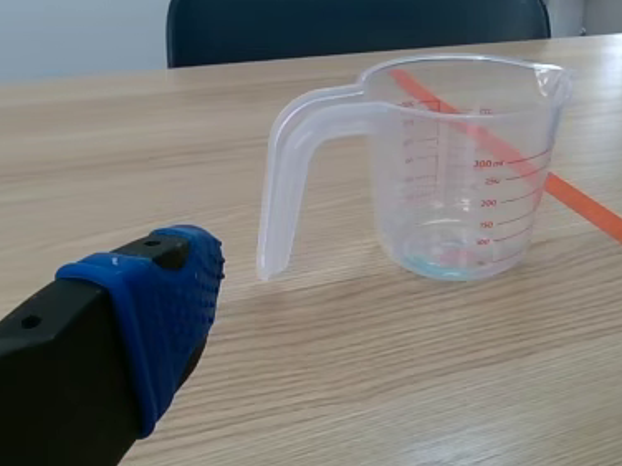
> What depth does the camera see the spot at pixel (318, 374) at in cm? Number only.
25.3
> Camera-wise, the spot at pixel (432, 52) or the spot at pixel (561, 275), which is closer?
spot at pixel (561, 275)
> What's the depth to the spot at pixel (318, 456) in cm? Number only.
21.7
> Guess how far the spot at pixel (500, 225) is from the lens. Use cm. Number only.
28.2
